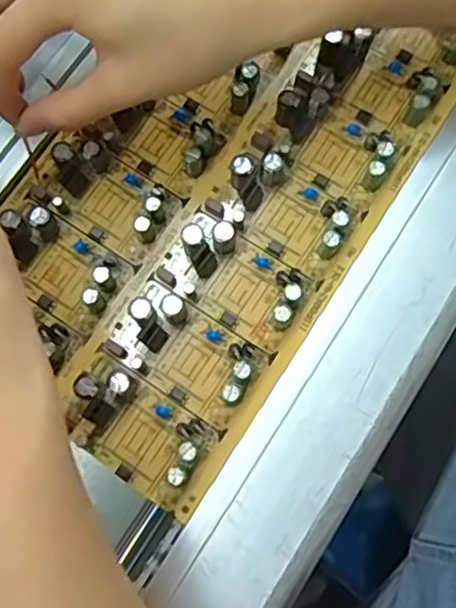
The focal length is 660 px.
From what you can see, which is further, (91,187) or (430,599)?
(430,599)

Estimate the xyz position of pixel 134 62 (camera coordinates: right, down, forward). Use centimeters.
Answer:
(-3.3, -8.5, 22.4)

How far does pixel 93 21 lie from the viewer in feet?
0.71

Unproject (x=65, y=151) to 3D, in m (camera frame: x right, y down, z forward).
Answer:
(-0.072, -0.068, 0.285)

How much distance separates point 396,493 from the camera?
1.720ft

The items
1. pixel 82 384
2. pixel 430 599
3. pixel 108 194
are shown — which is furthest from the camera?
pixel 430 599

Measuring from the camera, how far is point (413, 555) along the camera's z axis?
0.50 metres

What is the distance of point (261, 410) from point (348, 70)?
165 millimetres

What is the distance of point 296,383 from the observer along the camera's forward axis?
0.893 feet

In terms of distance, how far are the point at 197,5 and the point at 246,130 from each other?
0.09 metres

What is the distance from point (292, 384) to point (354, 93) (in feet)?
0.46

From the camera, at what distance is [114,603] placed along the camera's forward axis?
20.4cm

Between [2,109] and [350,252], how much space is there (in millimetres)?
159

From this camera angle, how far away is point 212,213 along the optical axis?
0.973 ft

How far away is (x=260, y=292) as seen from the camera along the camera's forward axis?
0.951ft

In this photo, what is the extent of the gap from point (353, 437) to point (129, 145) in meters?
0.16

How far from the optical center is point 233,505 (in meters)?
0.26

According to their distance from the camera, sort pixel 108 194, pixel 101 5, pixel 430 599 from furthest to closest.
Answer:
pixel 430 599 → pixel 108 194 → pixel 101 5

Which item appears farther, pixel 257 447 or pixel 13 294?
pixel 257 447

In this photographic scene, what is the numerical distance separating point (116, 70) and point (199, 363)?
0.12 metres

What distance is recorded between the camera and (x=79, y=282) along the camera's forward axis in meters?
0.29

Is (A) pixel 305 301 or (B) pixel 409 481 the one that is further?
(B) pixel 409 481

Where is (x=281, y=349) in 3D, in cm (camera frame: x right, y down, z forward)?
(2.3, 1.9, 28.4)
